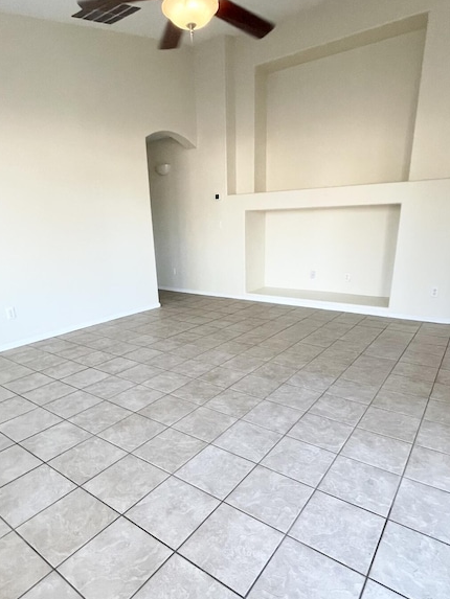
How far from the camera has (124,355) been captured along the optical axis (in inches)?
142

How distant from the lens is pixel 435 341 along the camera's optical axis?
12.3 feet

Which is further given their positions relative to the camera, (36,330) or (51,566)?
(36,330)

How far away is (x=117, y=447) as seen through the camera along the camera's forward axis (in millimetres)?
2107

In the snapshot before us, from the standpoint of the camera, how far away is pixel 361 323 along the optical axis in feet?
14.5

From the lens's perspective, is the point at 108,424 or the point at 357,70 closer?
the point at 108,424

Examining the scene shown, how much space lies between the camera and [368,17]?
443 centimetres

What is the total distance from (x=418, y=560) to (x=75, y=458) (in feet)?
5.75

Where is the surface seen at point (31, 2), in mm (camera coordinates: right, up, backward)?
(-1791, 2719, -3625)

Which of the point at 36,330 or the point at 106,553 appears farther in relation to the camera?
the point at 36,330

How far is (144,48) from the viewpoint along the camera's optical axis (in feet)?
16.1

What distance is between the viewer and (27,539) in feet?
4.86

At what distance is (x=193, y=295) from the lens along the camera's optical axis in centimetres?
633

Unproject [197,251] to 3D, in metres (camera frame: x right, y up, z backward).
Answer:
(-0.47, 0.77, -6.22)

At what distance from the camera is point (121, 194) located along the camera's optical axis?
4.86 m

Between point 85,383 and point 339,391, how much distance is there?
207 cm

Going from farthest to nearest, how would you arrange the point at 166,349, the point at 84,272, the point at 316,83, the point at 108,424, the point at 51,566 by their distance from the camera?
the point at 316,83, the point at 84,272, the point at 166,349, the point at 108,424, the point at 51,566

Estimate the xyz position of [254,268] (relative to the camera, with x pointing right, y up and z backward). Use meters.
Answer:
(0.47, 0.48, -5.99)

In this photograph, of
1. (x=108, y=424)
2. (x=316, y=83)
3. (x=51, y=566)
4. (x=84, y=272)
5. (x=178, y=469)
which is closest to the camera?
(x=51, y=566)

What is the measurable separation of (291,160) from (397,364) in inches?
145

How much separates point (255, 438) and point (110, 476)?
860 mm

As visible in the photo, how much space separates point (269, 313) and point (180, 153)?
300 cm

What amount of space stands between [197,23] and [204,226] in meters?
3.50
